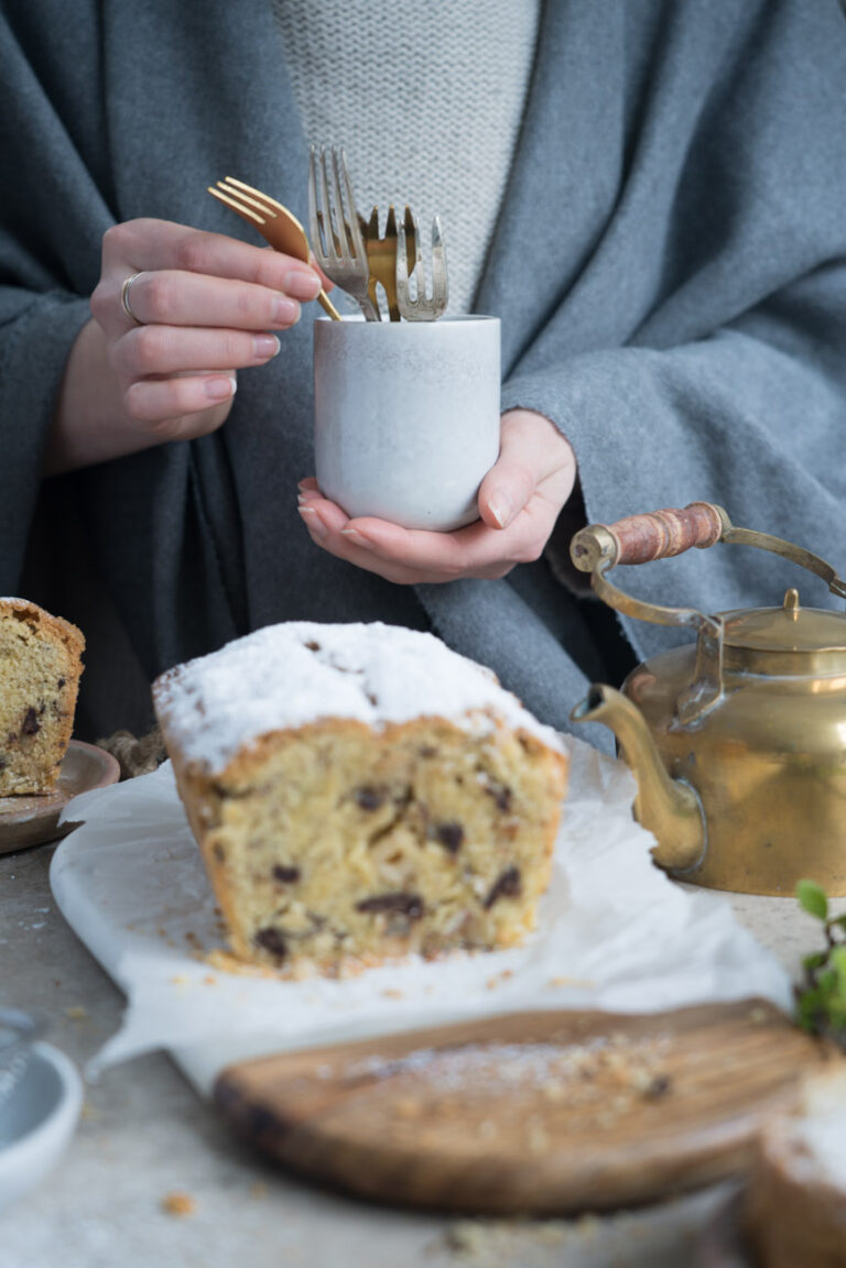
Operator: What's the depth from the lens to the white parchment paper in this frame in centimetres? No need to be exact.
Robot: 66cm
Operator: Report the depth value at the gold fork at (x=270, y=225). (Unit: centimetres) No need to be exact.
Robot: 86cm
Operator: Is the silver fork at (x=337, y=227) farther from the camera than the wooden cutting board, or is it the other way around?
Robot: the silver fork
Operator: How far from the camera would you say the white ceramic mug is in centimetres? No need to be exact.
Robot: 82cm
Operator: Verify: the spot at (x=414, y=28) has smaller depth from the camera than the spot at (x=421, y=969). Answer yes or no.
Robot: no
